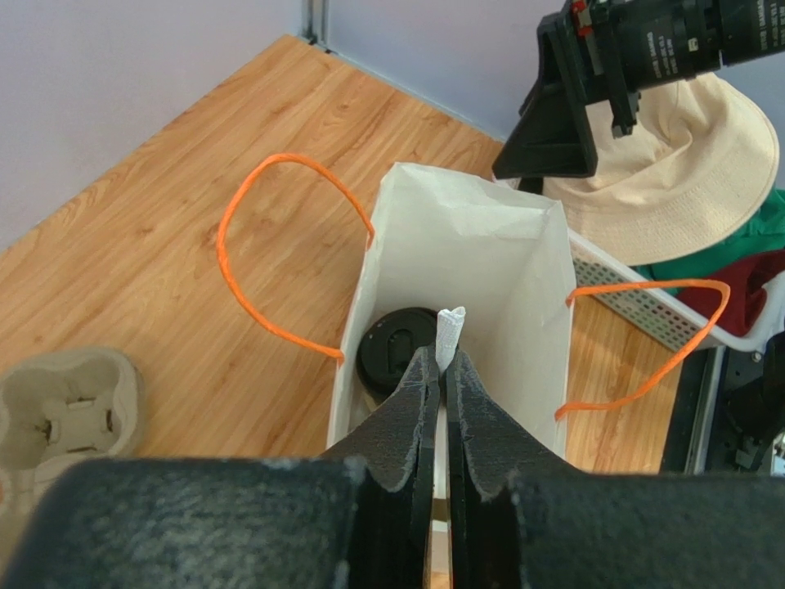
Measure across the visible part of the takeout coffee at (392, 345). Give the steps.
Physical size: about 8.3 cm
Edges: (361, 383), (424, 307)
Size in the image = sqrt((424 - 361)^2 + (383 - 307)^2) = 99 px
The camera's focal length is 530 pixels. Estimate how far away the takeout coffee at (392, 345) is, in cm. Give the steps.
Distance from the camera = focal length * physical size / size in the image = 530 * 8.3 / 99 = 44.4 cm
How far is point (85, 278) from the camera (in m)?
0.536
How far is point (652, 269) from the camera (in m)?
0.582
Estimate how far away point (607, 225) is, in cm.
58.3
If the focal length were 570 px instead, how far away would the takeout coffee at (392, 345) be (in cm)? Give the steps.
Distance from the camera = focal length * physical size / size in the image = 570 * 8.3 / 99 = 47.8 cm
